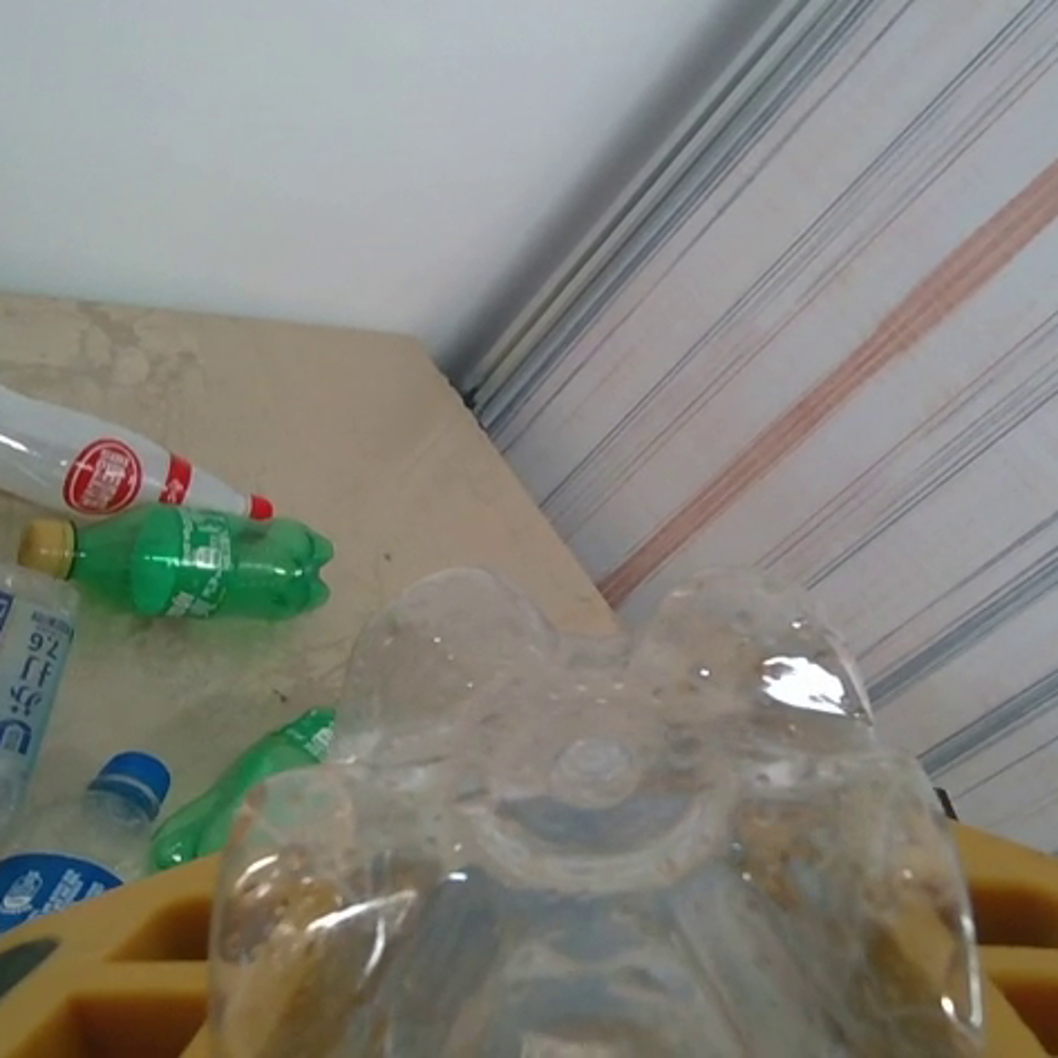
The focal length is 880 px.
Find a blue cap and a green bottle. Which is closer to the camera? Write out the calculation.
Blue cap: at (137, 777), depth: about 38.4 cm
Green bottle: at (157, 560), depth: about 44.8 cm
Compare the depths: 38.4 < 44.8
Closer: blue cap
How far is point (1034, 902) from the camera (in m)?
0.070
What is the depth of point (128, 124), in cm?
53.6
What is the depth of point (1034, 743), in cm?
69.8
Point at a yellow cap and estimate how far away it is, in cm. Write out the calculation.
Position in the image: (48, 542)
Edge pixels: (19, 543), (72, 551)
Apparent span = sqrt((72 - 19)^2 + (551 - 543)^2) = 54 px
Actual span: about 2.5 cm
Depth = focal length * actual span / apparent span = 880 * 2.5 / 54 = 40.7 cm
